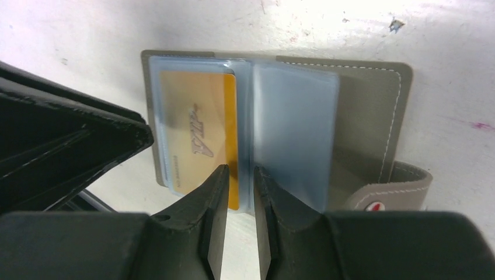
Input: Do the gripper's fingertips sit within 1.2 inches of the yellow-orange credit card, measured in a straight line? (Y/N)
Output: N.
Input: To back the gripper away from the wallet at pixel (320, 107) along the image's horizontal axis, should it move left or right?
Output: Left.
